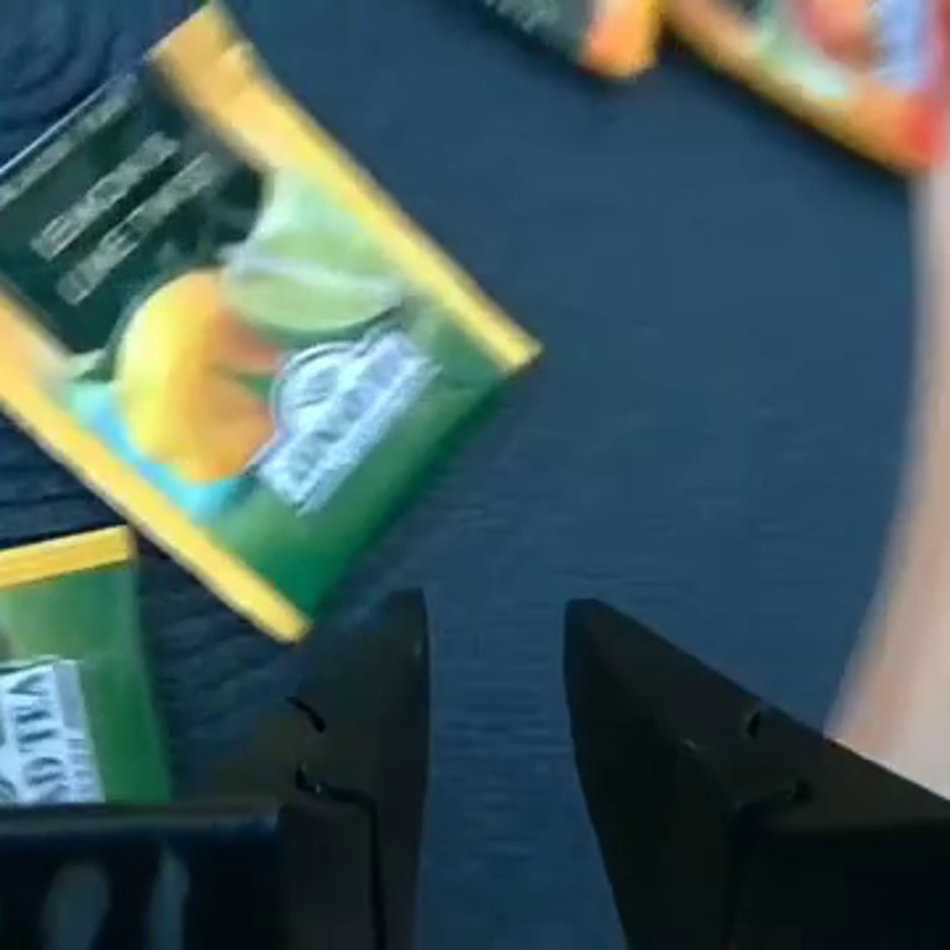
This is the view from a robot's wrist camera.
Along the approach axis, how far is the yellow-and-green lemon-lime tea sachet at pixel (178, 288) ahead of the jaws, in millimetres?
36
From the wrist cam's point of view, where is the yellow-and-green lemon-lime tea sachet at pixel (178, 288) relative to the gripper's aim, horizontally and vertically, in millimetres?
left by 49, up by 39
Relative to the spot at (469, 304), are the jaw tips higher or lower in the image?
lower
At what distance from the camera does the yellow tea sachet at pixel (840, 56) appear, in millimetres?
191
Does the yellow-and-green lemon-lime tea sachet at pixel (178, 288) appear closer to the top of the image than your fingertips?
yes
